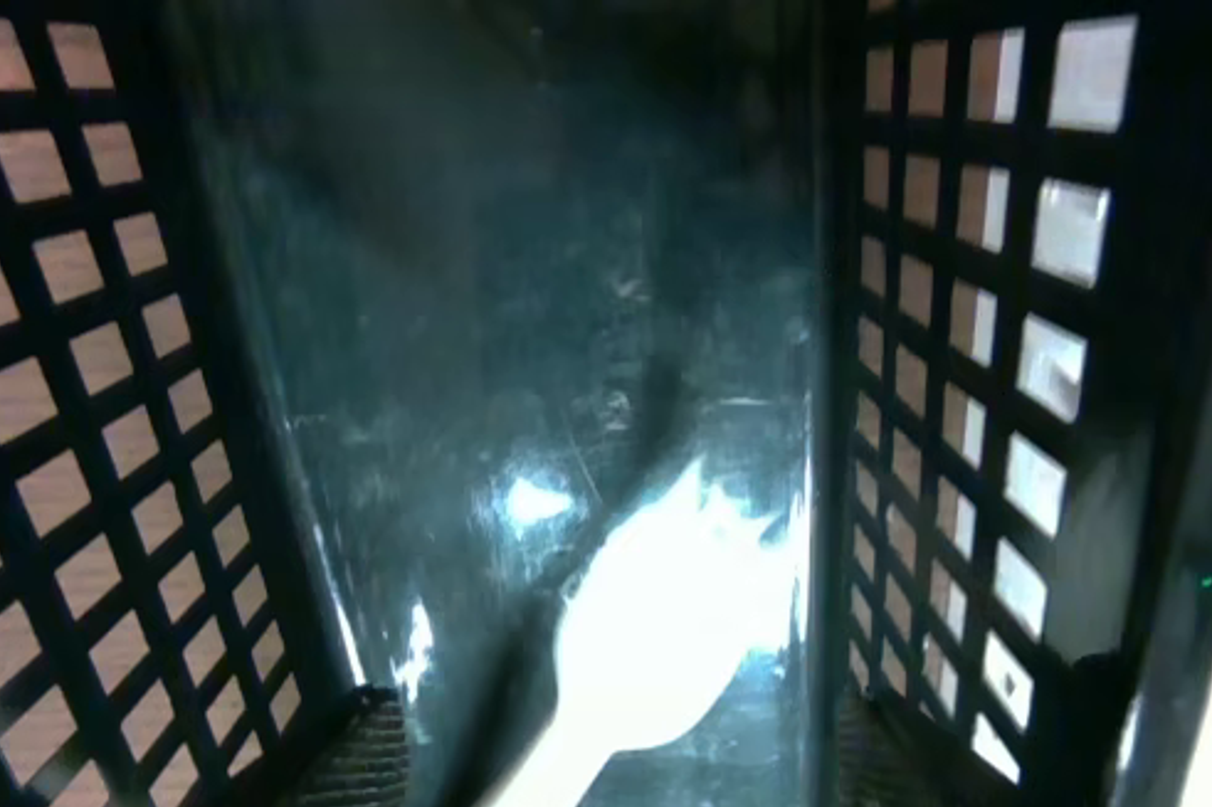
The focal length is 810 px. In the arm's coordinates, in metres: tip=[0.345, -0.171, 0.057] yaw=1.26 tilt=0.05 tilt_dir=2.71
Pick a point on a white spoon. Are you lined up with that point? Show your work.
White spoon: at (655, 640)
Where the gripper would land: (602, 489)
Offset right in the picture ≈ 0.011 m
Offset up in the picture ≈ -0.035 m
Picture right, in the arm's axes = (cos(yaw), sin(yaw)) = (cos(1.26), sin(1.26)) = (0.306, 0.952)
Picture up, in the arm's axes = (-sin(yaw), cos(yaw)) = (-0.952, 0.306)
Move = offset right · picture right + offset up · picture up = 0.011 · (0.306, 0.952) + (-0.035) · (-0.952, 0.306) = (0.037, 0.000) m
Goal = tip + move = (0.345, -0.171) + (0.037, 0.000) = (0.382, -0.171) m
Length of the move = √(0.037² + 0.000²) = 0.037 m
Lined up (within 0.02 m)? 0.037 ≥ 0.02, so no
